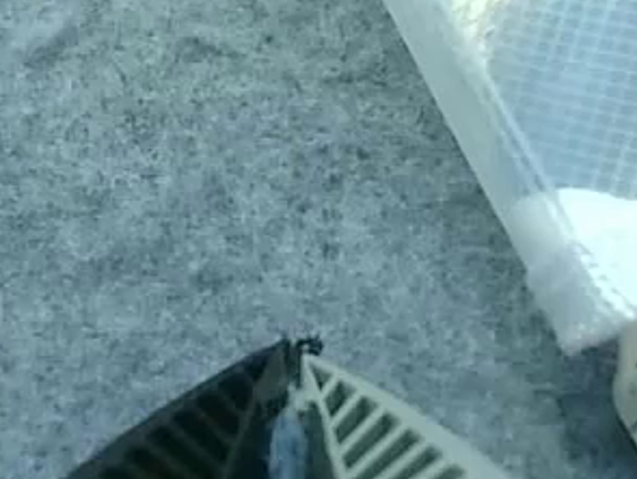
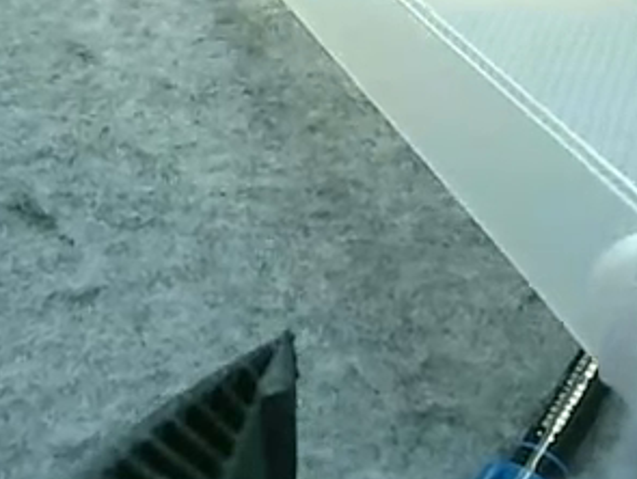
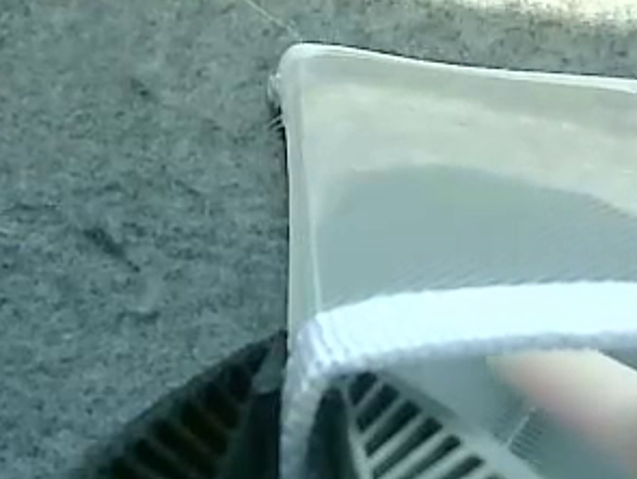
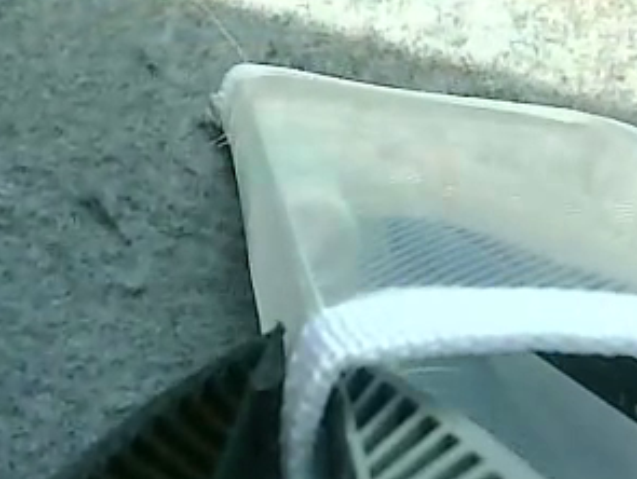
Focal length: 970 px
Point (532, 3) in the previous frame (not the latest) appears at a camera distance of 0.324m.
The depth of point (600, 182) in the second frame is 0.134m.
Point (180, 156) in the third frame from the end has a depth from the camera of 0.245m.
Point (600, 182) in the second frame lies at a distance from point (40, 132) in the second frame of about 0.160m.
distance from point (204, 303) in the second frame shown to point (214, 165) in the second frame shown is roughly 0.038m
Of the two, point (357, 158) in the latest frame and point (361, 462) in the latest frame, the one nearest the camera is point (361, 462) in the latest frame.
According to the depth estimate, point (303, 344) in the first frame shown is 0.141m from the camera.
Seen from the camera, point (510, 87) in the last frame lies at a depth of 0.323m.
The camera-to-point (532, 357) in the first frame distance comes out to 0.136m.
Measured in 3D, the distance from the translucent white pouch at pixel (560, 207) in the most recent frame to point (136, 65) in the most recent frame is 0.141m.
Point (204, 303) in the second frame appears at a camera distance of 0.225m.
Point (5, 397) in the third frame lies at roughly 0.279m from the camera.
